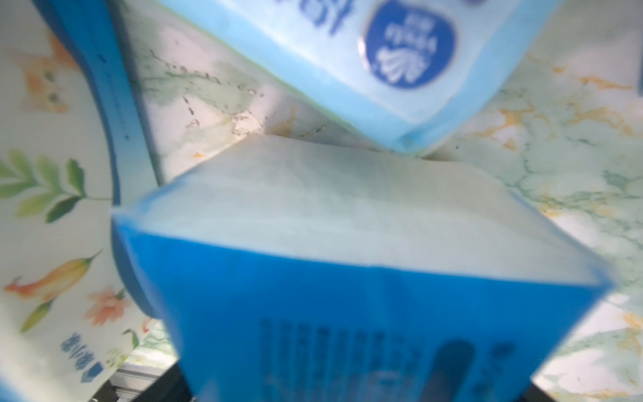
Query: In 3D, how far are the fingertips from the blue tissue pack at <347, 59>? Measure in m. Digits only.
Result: 0.092
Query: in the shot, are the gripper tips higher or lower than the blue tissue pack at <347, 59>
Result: lower
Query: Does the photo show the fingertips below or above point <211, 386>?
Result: above
